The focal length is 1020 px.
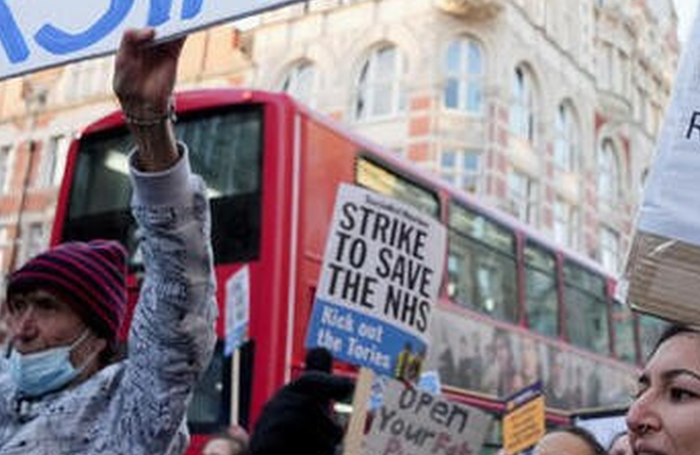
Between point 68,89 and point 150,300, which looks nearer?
point 150,300

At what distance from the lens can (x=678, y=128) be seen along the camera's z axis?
6.29 ft

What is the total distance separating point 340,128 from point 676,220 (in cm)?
882

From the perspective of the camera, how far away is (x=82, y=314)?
106 inches

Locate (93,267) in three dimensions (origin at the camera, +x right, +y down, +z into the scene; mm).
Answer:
(-654, 99, 2734)

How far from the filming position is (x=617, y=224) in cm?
3912

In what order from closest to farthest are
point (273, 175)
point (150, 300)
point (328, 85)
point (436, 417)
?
point (150, 300) < point (436, 417) < point (273, 175) < point (328, 85)

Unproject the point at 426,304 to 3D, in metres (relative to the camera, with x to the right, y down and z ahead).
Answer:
(0.37, 0.37, 4.89)

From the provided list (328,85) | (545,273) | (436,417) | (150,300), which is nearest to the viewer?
(150,300)

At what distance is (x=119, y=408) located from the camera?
2488mm

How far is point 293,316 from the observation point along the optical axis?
30.8 ft

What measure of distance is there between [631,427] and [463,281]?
369 inches

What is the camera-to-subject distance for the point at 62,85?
127 ft

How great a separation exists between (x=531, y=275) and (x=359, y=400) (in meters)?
9.30

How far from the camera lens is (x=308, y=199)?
32.1ft

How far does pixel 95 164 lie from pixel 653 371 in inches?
386

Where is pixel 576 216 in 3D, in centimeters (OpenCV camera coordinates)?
(814, -39, 3601)

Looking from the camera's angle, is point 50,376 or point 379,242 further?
point 379,242

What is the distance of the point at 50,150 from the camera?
38.7 metres

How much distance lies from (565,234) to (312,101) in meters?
10.1

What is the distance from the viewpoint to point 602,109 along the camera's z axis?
3833 centimetres

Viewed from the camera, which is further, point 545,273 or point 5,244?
point 5,244

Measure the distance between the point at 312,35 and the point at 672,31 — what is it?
24.3 meters
